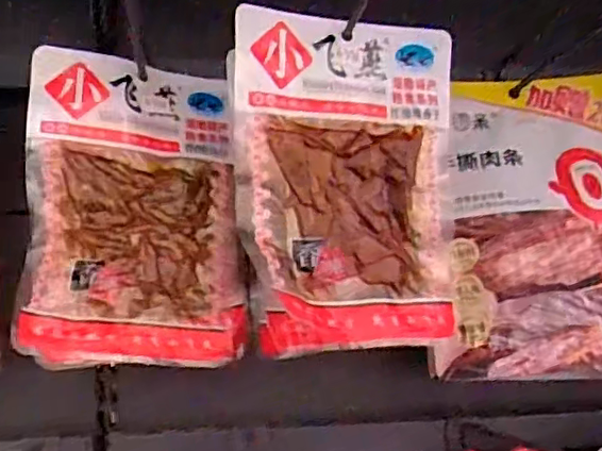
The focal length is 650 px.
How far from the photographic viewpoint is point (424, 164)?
44.1 centimetres

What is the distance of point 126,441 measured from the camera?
0.513m

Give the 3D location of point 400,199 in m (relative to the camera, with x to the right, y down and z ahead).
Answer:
(0.065, -0.017, 0.430)

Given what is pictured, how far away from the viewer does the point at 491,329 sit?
0.477 metres

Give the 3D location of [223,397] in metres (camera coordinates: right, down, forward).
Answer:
(-0.062, 0.139, 0.524)

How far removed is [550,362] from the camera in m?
0.456

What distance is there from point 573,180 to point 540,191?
1.10 inches

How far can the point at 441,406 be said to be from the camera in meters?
0.509

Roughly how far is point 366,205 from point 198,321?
0.145 metres

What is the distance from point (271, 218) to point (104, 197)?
126 mm

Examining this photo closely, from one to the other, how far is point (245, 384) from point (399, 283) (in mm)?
177

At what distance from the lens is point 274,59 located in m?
0.412

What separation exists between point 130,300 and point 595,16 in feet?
1.328

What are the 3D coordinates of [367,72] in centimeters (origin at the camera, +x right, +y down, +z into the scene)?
(4.4, -10.1, 43.4)

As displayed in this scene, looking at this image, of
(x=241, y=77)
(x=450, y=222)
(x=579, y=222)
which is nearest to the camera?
(x=241, y=77)

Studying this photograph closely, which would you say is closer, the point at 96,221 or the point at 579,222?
the point at 96,221

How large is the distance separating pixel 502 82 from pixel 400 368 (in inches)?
9.65

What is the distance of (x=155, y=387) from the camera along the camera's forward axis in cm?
52.2

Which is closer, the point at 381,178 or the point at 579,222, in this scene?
the point at 381,178

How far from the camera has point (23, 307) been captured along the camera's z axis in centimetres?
41.1

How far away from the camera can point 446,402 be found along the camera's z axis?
50.7 centimetres

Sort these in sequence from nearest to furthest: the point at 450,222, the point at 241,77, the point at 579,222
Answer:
the point at 241,77 < the point at 450,222 < the point at 579,222
